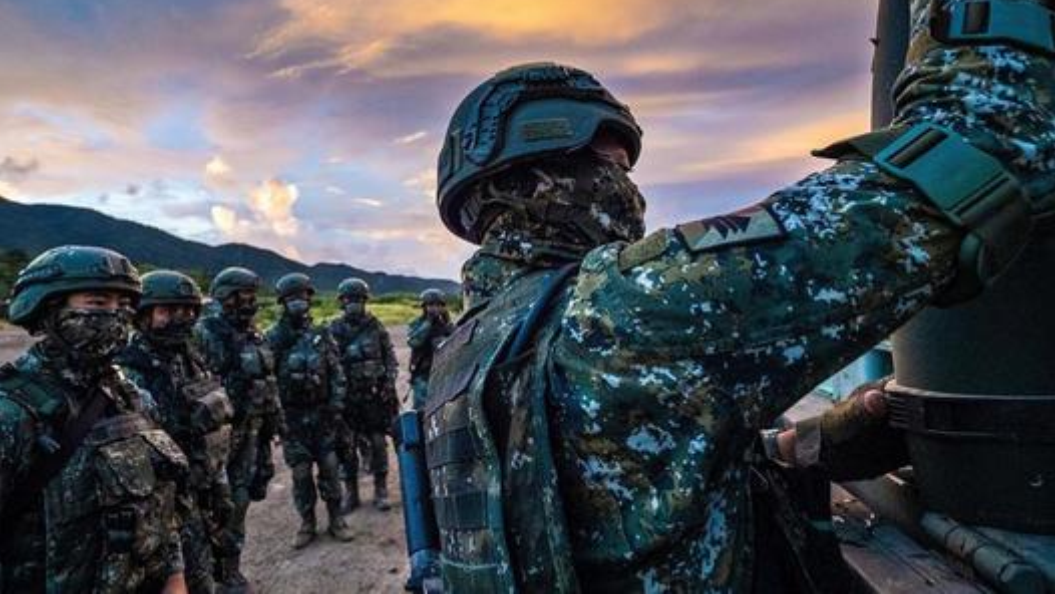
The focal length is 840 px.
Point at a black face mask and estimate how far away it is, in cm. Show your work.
Position in the image: (558, 207)
Endpoints: (464, 215), (642, 201)
Apparent size = √((642 − 464)² + (215 − 201)²) = 179 px
Physical size ≈ 23.0 cm
Distance = focal length × physical size / apparent size = 840 × 23.0 / 179 = 107.9 cm
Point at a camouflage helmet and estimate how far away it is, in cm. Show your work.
Position in the image: (524, 127)
Endpoints: (440, 167), (606, 91)
Apparent size = √((606 − 440)² + (167 − 91)²) = 183 px
Physical size ≈ 24.0 cm
Distance = focal length × physical size / apparent size = 840 × 24.0 / 183 = 110.2 cm
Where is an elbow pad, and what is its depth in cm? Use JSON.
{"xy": [979, 171], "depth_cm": 72.8}
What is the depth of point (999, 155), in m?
0.743
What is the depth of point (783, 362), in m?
0.789
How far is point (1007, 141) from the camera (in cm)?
74.4
